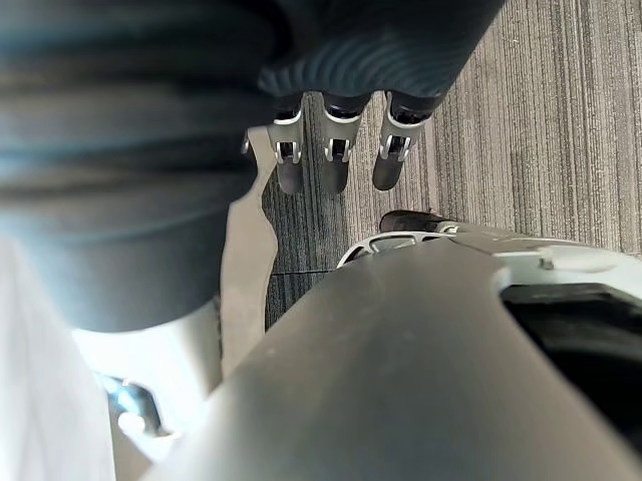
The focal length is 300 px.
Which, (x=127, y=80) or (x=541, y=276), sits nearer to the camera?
(x=127, y=80)

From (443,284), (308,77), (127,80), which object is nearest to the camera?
(127,80)

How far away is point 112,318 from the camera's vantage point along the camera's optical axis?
0.197 ft

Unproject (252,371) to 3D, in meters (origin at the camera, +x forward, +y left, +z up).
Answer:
(0.071, 0.014, -0.028)

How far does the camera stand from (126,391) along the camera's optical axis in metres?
0.069

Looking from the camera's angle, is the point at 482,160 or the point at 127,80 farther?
the point at 482,160

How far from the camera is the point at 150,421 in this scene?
0.072 meters

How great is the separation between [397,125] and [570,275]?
0.269ft

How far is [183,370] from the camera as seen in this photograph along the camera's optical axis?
69 mm

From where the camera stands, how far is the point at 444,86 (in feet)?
0.271

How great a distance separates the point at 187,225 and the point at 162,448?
59 millimetres

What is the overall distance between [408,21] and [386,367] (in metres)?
0.071

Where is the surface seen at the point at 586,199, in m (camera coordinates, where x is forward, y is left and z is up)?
(0.487, -0.444, 0.085)

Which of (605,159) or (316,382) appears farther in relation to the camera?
(605,159)

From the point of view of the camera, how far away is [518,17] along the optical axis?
19.54 inches

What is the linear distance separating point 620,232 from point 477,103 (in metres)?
0.310

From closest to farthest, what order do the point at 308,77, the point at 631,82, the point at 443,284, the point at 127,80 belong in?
the point at 127,80
the point at 308,77
the point at 443,284
the point at 631,82

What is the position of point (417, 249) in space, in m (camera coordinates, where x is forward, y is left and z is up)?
(0.114, -0.040, 0.001)

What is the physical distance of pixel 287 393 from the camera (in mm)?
65

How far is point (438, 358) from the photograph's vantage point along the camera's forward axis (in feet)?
0.213

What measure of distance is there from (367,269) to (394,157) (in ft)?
0.244

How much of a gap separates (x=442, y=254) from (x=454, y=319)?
1.48 inches

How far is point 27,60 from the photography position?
3.8 cm
